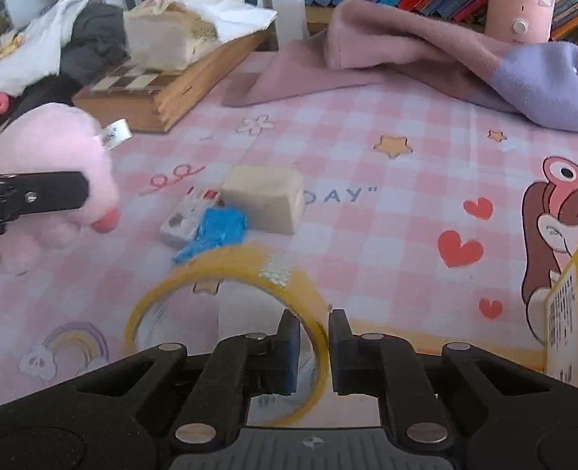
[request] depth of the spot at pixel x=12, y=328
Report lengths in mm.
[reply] 264
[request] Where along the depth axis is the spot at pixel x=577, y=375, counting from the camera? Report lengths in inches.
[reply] 5.7
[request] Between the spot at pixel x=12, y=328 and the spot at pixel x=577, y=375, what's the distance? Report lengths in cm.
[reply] 39.0
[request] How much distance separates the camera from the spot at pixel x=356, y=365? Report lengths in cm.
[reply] 9.3
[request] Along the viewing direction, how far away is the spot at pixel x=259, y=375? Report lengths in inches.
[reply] 3.7
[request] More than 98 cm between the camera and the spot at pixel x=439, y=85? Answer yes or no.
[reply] No.
